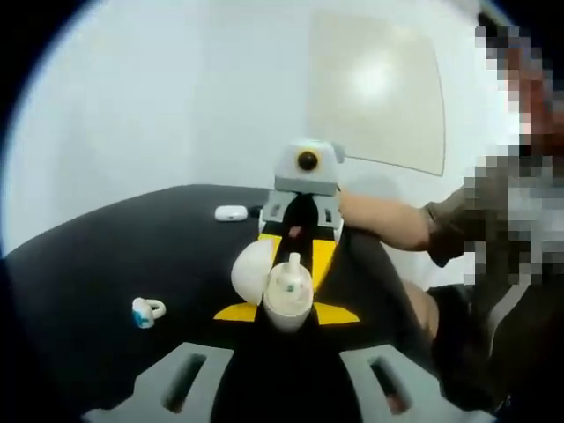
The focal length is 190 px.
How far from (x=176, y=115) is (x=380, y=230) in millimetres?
791

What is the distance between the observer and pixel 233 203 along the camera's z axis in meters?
0.440

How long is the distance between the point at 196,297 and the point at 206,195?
44.3cm

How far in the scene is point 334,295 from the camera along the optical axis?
0.146 m

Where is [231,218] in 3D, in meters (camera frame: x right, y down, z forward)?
(-0.096, 0.003, 0.309)

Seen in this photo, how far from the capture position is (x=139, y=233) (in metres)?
0.221

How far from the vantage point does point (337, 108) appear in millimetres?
580

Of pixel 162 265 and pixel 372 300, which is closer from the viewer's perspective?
pixel 372 300

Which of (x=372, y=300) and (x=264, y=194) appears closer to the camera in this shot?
(x=372, y=300)

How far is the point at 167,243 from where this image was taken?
0.680ft

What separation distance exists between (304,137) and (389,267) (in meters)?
0.565

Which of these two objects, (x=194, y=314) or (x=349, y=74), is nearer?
(x=194, y=314)

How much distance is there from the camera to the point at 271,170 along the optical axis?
689 millimetres

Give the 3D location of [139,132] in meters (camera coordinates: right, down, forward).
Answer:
(-0.494, -0.281, 0.428)

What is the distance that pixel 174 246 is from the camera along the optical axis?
203mm

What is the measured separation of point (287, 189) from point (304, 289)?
0.149 m

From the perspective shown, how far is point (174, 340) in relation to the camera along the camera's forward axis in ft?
0.271
